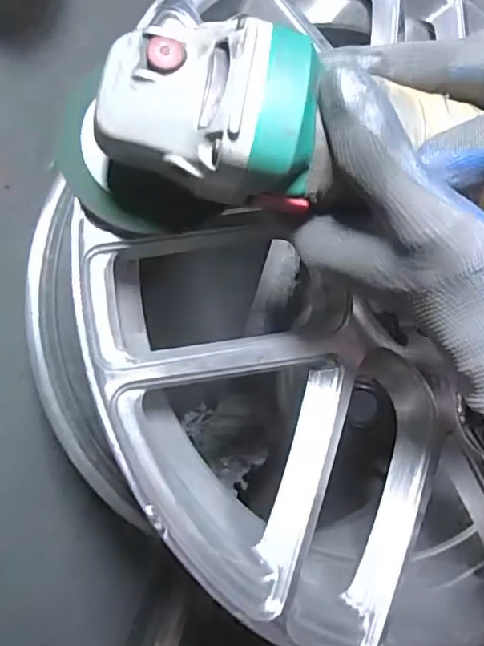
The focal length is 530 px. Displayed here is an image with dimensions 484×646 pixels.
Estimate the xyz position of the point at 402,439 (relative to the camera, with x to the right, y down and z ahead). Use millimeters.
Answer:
(117, 78, 384)

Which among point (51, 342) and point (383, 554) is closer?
point (383, 554)

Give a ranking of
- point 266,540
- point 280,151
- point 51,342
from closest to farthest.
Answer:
point 280,151, point 266,540, point 51,342

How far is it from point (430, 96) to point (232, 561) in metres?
0.260

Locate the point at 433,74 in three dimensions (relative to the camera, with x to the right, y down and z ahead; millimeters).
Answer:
(86, -112, 216)

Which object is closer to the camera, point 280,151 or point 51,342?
point 280,151

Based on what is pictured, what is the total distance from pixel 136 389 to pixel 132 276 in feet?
0.269

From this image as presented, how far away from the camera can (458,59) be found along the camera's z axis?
21.0 centimetres

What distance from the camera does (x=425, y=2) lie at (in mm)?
421

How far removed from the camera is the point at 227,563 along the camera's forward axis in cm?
30.9

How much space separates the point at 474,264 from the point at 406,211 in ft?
0.127

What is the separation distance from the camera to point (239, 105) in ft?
0.633

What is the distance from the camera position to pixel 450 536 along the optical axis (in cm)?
45.0

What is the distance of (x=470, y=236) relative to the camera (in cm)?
19.7

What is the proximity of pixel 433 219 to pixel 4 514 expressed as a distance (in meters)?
0.555

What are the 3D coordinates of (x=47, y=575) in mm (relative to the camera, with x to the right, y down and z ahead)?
(-216, 281, 711)

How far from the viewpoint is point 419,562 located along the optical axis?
0.424 m

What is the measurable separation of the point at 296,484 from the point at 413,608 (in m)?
0.137

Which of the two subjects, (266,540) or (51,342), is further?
(51,342)

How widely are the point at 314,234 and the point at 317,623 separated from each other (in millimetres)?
227

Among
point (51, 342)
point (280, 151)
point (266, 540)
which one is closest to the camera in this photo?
point (280, 151)

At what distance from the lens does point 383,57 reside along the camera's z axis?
0.217 m

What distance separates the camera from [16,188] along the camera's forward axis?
19.71 inches
